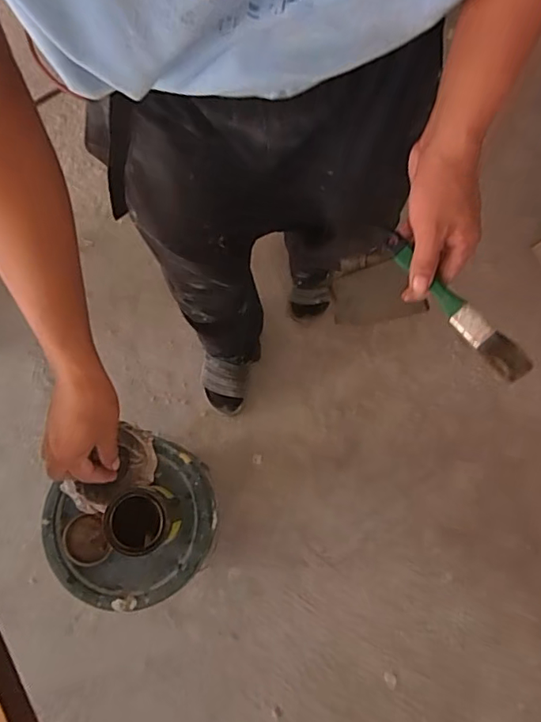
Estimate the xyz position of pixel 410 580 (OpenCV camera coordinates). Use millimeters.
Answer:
(330, 519, 1231)

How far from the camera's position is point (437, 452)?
1.29m

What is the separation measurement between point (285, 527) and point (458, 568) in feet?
1.36

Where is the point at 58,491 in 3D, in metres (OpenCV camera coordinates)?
(-0.392, 0.241, 0.959)

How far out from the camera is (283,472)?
1293 mm

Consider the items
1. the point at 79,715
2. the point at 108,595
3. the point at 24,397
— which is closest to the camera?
the point at 108,595

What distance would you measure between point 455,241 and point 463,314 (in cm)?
6.6

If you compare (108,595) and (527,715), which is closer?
(108,595)

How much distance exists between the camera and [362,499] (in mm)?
1281

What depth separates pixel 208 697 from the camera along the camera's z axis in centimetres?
119.5

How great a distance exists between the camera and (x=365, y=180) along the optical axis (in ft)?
2.02

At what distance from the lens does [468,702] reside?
1162 millimetres

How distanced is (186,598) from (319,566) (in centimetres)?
32.5

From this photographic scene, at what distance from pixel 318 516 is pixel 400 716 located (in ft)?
1.50

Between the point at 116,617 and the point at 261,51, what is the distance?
1.21 m

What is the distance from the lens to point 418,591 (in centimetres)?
122.4

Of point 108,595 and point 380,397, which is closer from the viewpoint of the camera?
point 108,595

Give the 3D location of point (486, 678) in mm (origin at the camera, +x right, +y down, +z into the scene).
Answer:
(488, 717, 1177)

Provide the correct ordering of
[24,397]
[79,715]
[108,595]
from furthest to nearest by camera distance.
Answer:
[24,397], [79,715], [108,595]

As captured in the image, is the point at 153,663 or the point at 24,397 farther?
the point at 24,397

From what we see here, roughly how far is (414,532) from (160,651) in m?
0.66

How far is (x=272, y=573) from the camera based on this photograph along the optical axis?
1243mm

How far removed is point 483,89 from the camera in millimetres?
407
